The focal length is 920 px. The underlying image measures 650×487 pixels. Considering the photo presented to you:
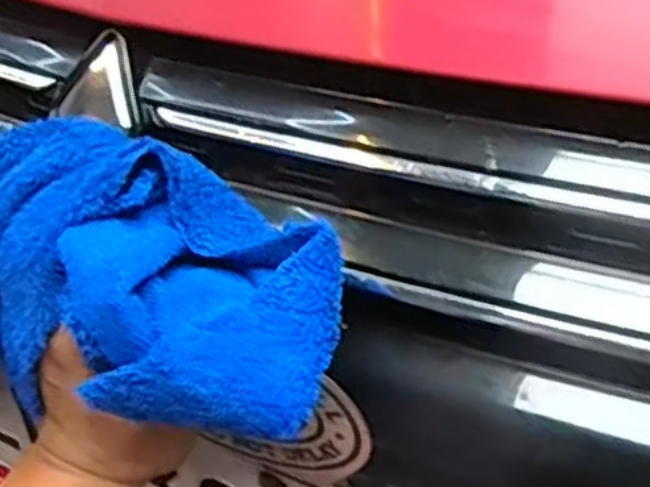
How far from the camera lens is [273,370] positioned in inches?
13.56

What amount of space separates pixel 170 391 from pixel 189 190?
0.084 meters

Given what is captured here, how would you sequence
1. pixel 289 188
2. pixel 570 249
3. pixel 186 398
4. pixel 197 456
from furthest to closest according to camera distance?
pixel 197 456 > pixel 289 188 > pixel 570 249 > pixel 186 398

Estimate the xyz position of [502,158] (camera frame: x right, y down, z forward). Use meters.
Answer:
(0.071, -0.034, 0.367)

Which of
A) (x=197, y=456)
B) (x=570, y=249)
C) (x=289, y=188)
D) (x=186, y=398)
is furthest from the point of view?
(x=197, y=456)

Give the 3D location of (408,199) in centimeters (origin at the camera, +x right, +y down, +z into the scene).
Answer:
(3.6, -1.9, 39.6)

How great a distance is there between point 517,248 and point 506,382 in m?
0.057

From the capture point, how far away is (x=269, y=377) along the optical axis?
343 millimetres

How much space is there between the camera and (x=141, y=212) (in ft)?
1.219

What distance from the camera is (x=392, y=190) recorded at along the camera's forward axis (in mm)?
396

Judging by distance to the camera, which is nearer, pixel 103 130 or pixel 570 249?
pixel 570 249

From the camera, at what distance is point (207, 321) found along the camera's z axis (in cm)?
34.7

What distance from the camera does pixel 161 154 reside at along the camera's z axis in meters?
0.362

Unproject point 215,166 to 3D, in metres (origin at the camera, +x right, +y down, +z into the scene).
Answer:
(-0.051, -0.036, 0.430)

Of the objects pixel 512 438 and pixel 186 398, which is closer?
pixel 186 398

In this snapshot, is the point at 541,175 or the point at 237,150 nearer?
the point at 541,175

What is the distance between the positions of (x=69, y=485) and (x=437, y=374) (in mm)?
176

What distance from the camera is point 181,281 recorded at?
362mm

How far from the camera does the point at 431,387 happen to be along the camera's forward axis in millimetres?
397

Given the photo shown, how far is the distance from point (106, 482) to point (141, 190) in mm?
147

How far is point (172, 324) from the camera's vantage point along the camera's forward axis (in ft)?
1.130

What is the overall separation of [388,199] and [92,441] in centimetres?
16.8

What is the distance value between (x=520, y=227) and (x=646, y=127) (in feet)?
0.212
